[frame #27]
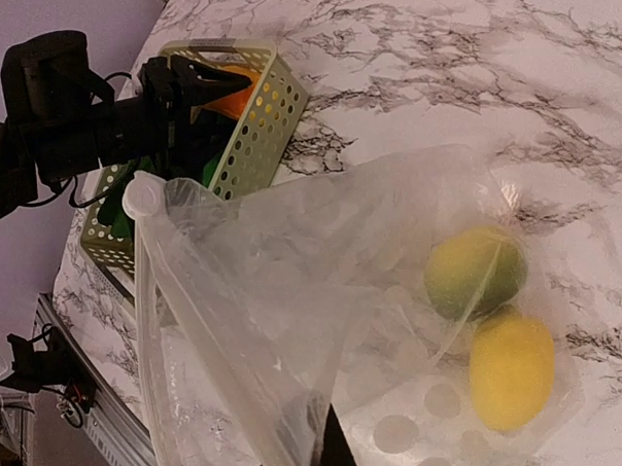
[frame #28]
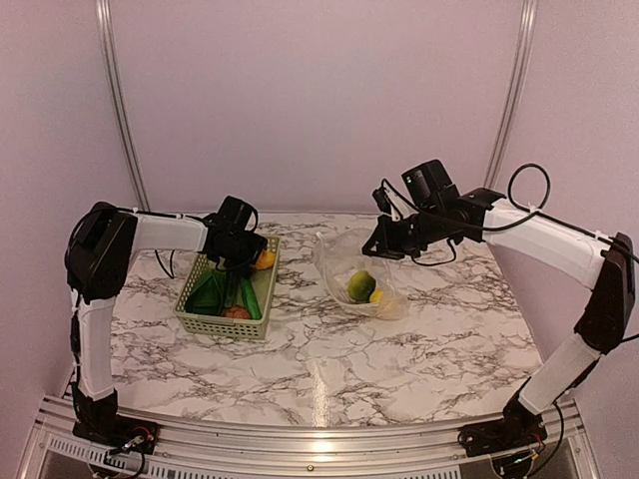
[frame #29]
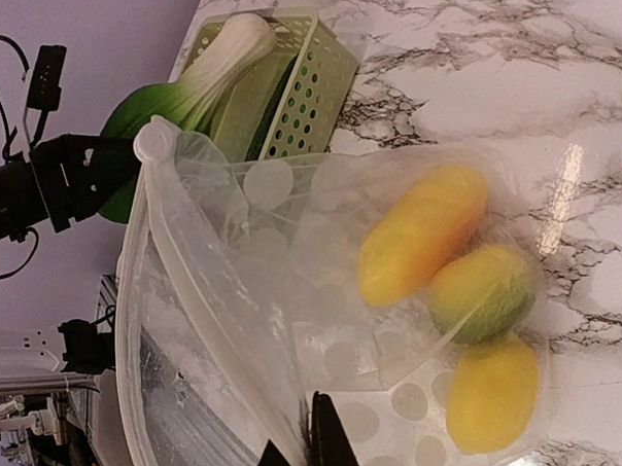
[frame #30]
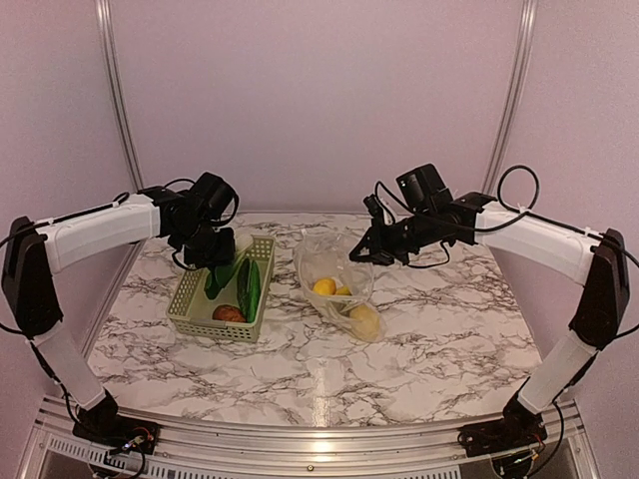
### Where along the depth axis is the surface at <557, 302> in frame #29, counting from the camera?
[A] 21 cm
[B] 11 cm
A

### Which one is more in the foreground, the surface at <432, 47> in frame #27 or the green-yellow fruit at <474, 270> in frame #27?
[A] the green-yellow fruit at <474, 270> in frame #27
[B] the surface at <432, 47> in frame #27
A

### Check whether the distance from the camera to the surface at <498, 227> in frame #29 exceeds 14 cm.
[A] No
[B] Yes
B

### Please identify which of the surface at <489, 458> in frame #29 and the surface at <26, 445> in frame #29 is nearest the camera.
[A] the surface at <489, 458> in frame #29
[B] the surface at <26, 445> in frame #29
A

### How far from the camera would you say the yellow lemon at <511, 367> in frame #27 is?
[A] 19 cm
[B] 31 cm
A

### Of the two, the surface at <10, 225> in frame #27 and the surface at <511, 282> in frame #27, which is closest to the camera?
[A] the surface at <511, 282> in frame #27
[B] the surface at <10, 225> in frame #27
A

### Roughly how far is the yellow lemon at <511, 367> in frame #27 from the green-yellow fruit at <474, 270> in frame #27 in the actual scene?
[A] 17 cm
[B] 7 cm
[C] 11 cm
B

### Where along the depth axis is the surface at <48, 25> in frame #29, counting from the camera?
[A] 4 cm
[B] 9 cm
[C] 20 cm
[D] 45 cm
D

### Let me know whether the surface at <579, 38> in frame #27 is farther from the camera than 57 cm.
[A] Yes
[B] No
B

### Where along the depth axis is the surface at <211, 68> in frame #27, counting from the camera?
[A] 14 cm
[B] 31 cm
B

